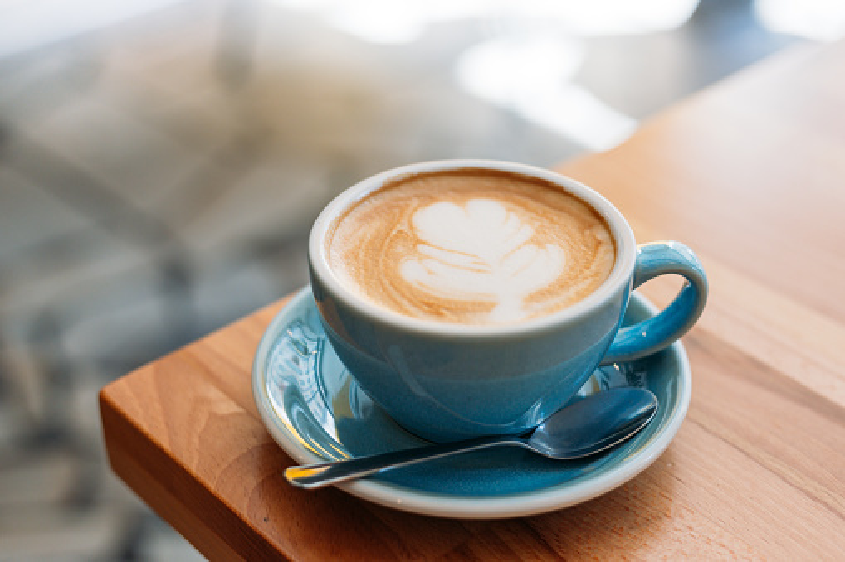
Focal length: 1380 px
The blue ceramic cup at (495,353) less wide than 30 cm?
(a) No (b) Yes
b
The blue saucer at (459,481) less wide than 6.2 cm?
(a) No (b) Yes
a
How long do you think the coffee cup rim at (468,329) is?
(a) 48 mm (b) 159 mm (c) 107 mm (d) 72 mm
c
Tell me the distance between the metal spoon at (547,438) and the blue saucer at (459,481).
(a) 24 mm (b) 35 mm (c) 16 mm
b
